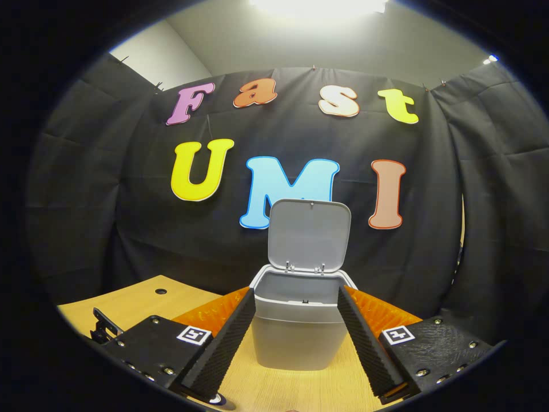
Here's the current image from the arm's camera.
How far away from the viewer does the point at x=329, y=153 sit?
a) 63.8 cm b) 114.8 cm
a)
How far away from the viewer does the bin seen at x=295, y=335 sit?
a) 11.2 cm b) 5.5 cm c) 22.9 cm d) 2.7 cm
c)
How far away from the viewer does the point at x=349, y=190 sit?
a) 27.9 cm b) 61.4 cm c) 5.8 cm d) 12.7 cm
b)
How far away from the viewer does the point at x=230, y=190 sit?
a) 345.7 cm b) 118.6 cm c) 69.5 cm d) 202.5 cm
c)
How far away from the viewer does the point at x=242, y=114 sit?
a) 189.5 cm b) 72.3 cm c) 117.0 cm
b)
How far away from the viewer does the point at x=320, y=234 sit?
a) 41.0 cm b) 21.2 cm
a)
